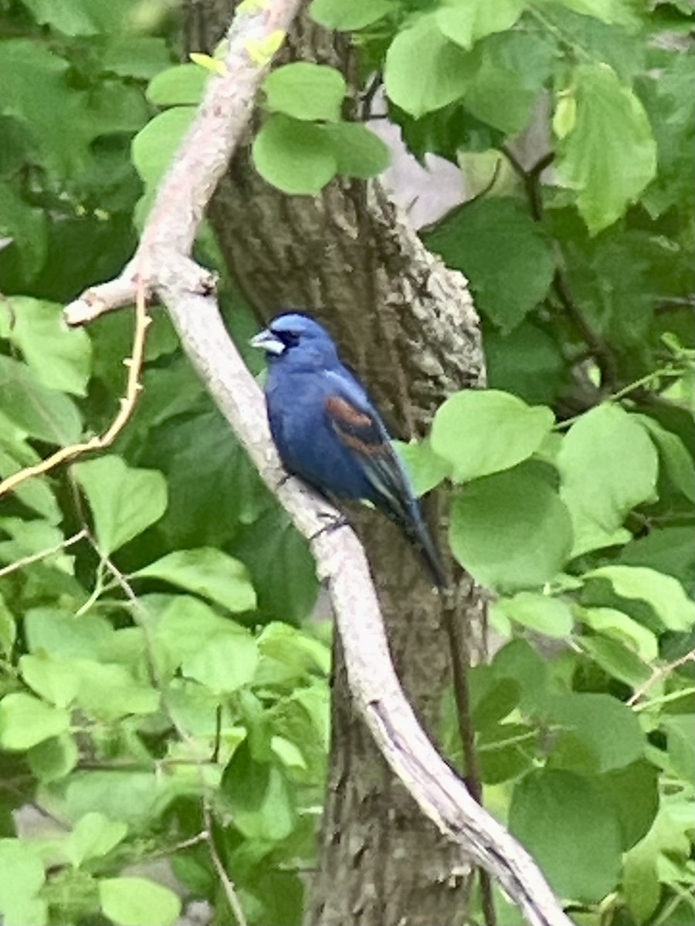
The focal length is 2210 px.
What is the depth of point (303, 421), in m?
1.046
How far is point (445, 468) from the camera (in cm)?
100.6
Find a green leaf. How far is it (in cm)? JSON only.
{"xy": [605, 147], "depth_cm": 109.2}
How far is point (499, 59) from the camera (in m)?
1.184
